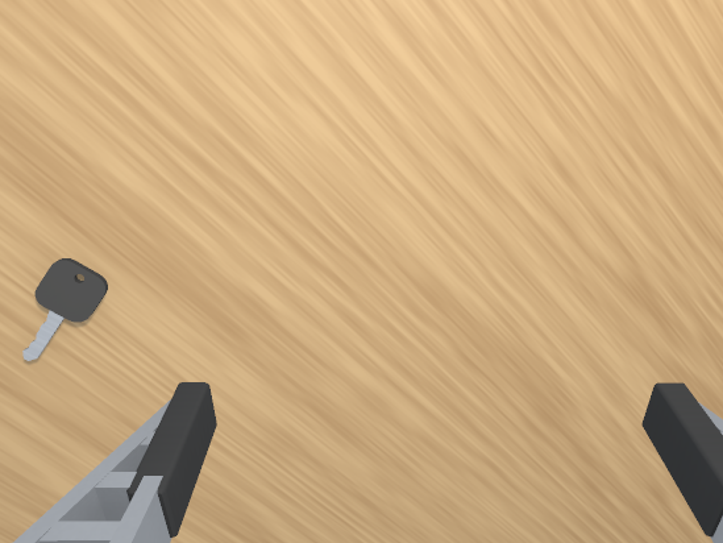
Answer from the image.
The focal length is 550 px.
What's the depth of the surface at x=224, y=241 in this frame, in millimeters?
It's roughly 244mm from the lens.
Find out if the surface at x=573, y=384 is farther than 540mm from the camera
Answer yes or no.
No
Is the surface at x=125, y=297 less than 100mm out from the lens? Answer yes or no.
No
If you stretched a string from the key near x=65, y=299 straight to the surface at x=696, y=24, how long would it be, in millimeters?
That's roughly 308mm.
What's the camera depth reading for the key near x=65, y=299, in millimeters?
Depth: 238mm.
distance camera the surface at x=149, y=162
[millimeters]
Depth: 231mm.
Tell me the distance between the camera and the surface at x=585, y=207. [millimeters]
Depth: 264mm.
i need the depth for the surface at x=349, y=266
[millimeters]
The camera is 255mm from the surface at x=349, y=266.
